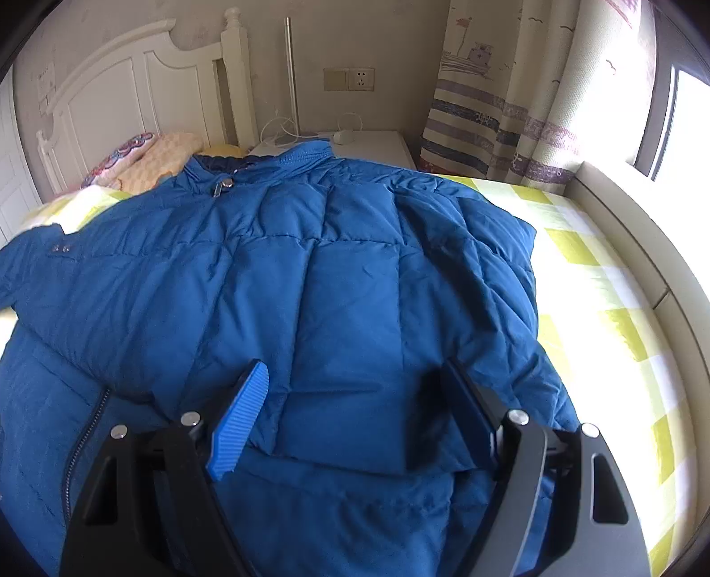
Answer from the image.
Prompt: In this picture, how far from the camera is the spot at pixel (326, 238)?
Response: 16.5 centimeters

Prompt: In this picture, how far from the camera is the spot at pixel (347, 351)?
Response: 11.5 centimeters

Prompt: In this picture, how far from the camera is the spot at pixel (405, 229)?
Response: 17.1 centimeters

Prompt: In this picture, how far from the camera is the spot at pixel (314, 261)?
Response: 15.2 centimeters

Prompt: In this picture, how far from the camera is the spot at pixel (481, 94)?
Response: 48.3 centimeters

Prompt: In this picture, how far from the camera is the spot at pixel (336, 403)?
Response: 10.0 centimeters

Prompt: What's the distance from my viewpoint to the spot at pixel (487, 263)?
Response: 13.6 centimeters

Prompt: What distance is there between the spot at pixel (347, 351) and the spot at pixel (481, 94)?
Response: 68.4 centimeters

